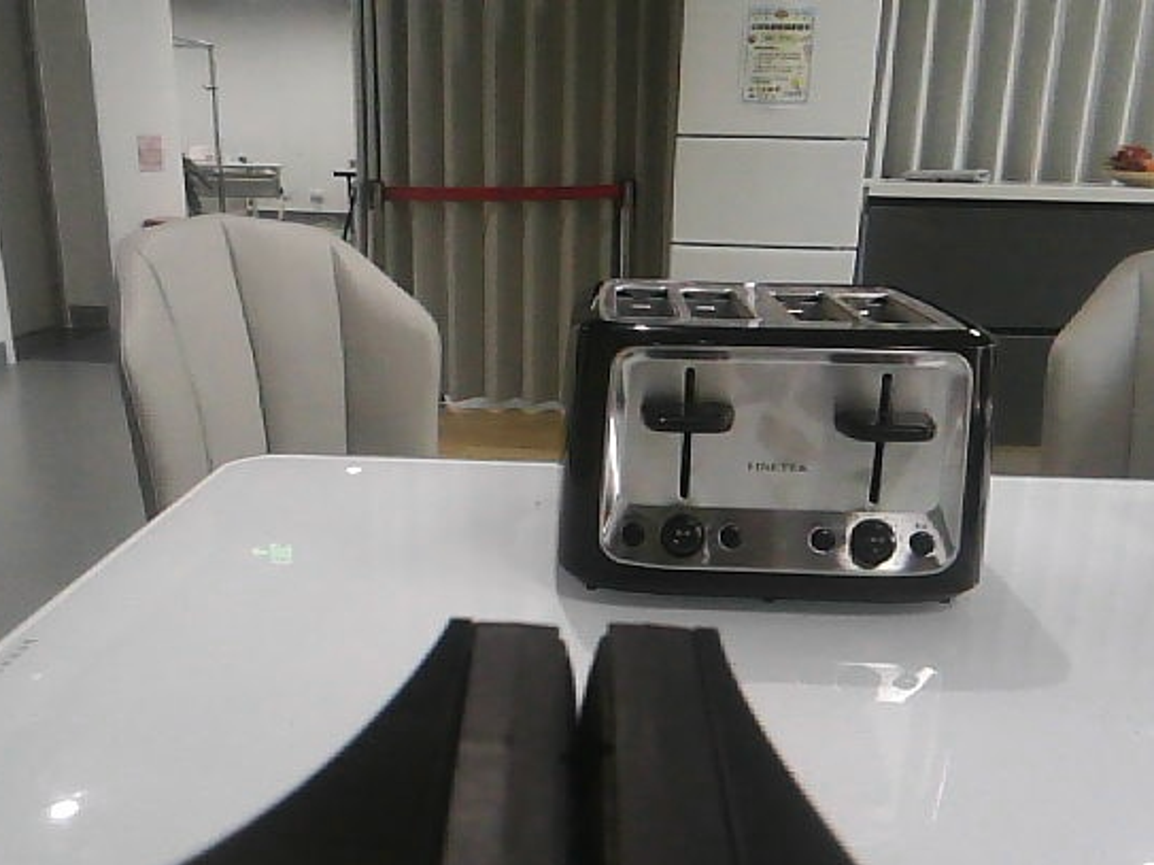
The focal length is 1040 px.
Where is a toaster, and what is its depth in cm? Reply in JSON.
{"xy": [778, 441], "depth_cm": 62.1}
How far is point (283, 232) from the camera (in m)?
1.59
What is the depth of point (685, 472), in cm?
62.8
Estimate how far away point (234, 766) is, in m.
0.47
